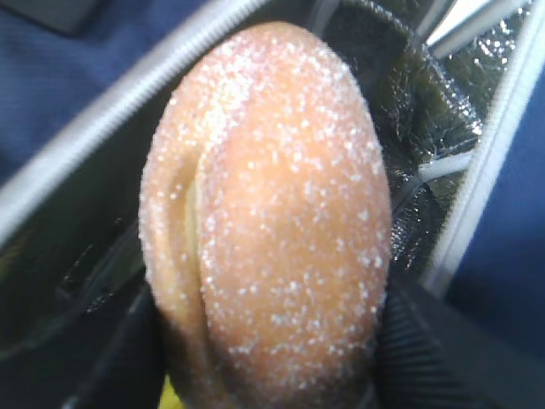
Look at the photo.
(1) At which pixel can you see the bread, and how far away, in m? If it isn't there, say N/A.
Solution: <270, 213>, 0.075 meters
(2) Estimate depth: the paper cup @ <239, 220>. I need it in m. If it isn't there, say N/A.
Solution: N/A
